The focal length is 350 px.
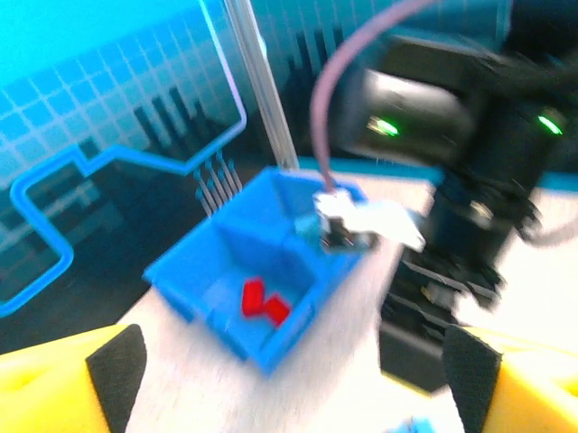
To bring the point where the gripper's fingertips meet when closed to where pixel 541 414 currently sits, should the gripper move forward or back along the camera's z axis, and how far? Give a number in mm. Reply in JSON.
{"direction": "back", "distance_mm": 34}

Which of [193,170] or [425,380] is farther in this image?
[193,170]

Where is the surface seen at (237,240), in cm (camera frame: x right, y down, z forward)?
(-8.6, 4.1, 59.2)

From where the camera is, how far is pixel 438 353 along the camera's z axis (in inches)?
8.06

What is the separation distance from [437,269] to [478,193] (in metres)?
0.052

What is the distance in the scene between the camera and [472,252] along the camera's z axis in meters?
0.217

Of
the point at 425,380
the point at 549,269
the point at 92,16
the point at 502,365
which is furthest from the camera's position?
the point at 92,16

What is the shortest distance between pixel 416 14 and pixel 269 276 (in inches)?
20.01

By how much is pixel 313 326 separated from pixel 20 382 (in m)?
0.474

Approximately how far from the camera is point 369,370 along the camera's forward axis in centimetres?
44.3

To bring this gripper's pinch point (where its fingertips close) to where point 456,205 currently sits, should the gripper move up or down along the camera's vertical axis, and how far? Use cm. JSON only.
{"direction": "up", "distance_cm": 4.1}

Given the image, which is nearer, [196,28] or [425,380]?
[425,380]

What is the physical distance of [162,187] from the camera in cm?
68.6

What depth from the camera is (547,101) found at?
0.179 metres

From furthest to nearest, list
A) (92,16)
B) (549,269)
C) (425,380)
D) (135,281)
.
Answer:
(135,281)
(92,16)
(549,269)
(425,380)

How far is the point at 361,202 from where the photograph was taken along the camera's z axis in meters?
0.572

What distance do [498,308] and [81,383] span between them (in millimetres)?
510

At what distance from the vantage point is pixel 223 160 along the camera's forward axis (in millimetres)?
805

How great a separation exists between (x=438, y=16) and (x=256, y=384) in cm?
63.5

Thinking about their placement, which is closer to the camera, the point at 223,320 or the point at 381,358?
the point at 381,358

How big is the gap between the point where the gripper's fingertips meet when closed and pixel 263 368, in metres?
0.372

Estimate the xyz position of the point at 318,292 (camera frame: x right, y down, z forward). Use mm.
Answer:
(41, 107, 492)

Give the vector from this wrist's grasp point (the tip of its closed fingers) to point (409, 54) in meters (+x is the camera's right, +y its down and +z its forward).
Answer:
(0.059, -0.115, 0.081)

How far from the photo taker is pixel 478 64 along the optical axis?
174mm

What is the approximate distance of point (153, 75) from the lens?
63.5cm

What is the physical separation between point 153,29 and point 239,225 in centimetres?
38.6

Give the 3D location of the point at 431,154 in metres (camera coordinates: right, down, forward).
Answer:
(0.078, -0.034, 0.192)
